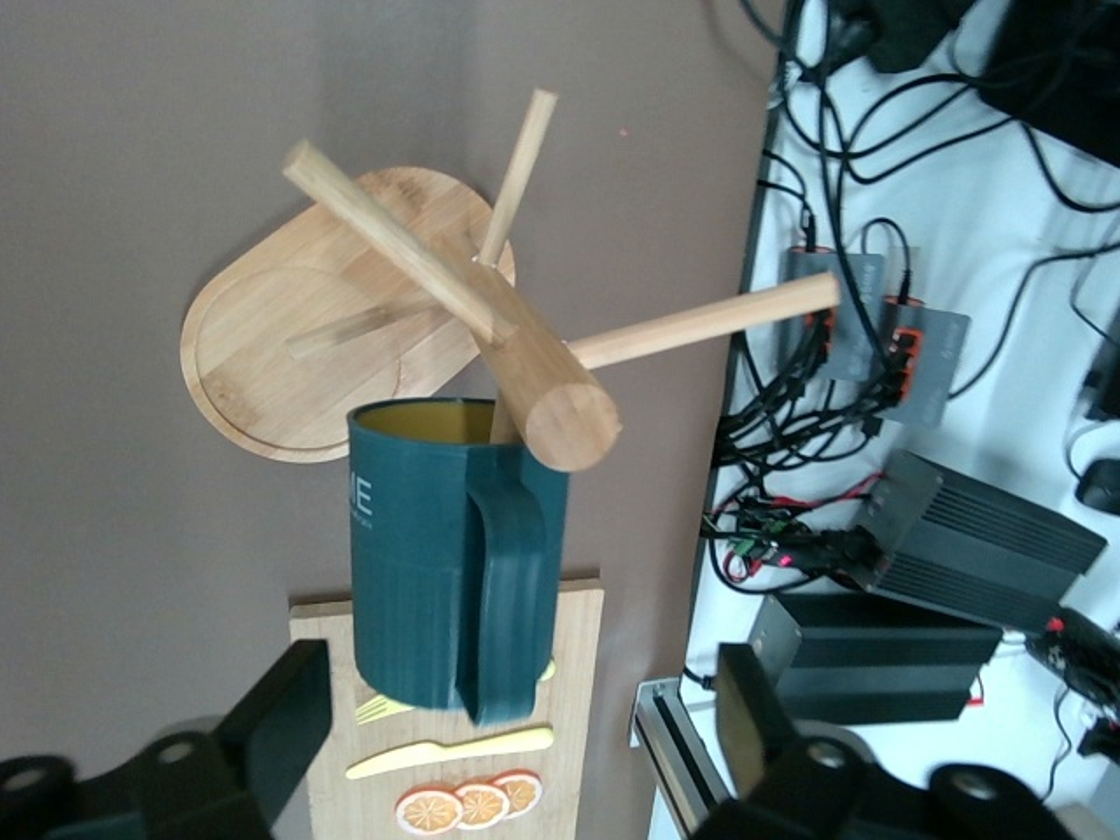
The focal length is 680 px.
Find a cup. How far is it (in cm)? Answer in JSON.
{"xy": [457, 515], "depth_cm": 20.5}
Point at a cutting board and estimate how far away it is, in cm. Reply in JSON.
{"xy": [347, 809], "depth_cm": 57.1}
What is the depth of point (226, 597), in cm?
48.2
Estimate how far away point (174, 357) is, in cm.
41.0
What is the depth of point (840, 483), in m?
0.594
